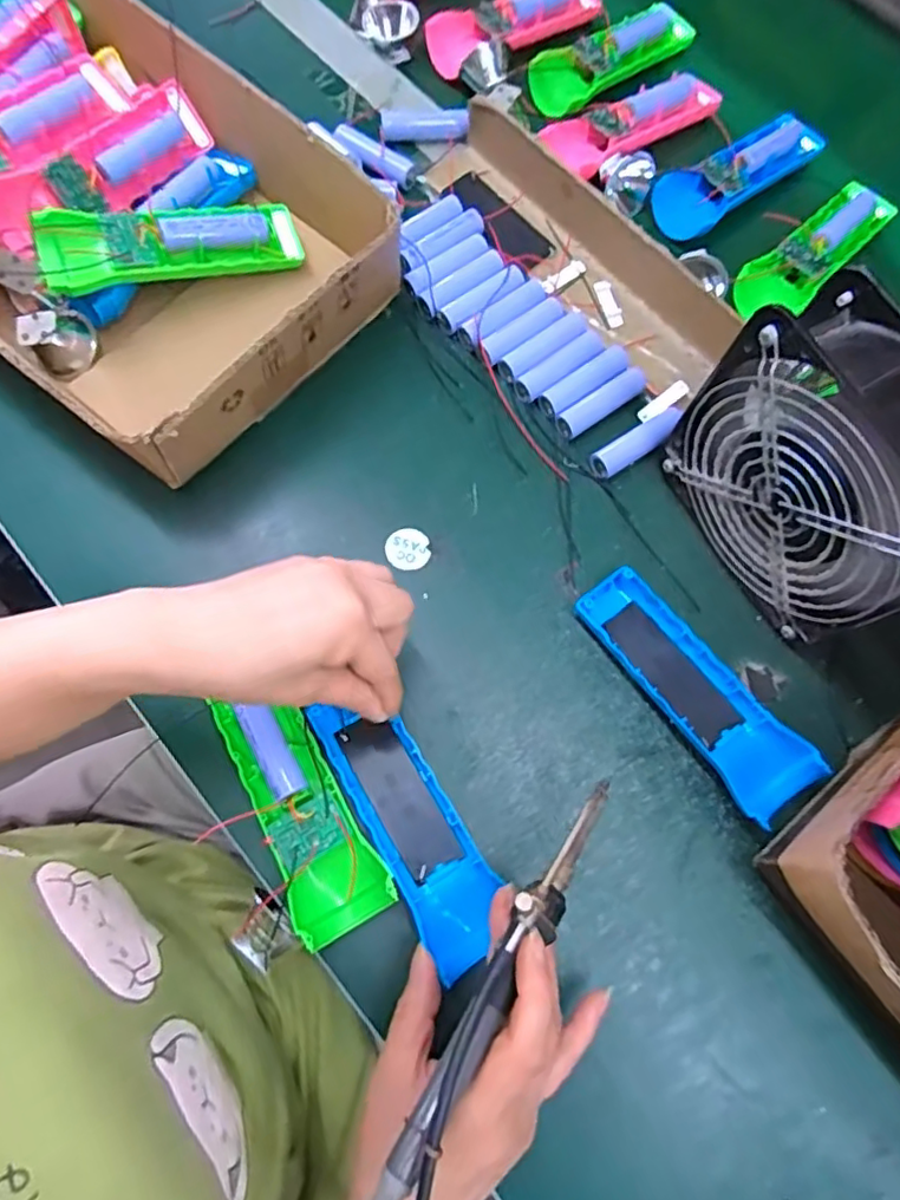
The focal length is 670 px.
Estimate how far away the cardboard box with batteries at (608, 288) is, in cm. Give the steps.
Opposite edges: (428, 169), (684, 408)
Actual size ≈ 23.8 cm
Size in pixels = √((684 − 428)² + (408 − 169)²) = 350 px
Distance from the camera = focal length × actual size / size in pixels = 670 × 23.8 / 350 = 45.6 cm
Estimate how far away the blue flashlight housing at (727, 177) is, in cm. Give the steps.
Opposite edges: (653, 220), (821, 136)
Actual size ≈ 14.2 cm
Size in pixels = √((821 − 653)² + (220 − 136)²) = 188 px
Distance from the camera = focal length × actual size / size in pixels = 670 × 14.2 / 188 = 50.6 cm
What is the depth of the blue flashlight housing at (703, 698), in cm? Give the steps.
Opposite edges: (601, 580), (795, 798)
Actual size ≈ 16.6 cm
Size in pixels = √((795 − 601)² + (798 − 580)²) = 292 px
Distance from the camera = focal length × actual size / size in pixels = 670 × 16.6 / 292 = 38.1 cm
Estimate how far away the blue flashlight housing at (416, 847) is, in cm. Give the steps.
Opposite edges: (317, 706), (461, 978)
Actual size ≈ 16.0 cm
Size in pixels = √((461 − 317)² + (978 − 706)²) = 308 px
Distance from the camera = focal length × actual size / size in pixels = 670 × 16.0 / 308 = 34.8 cm
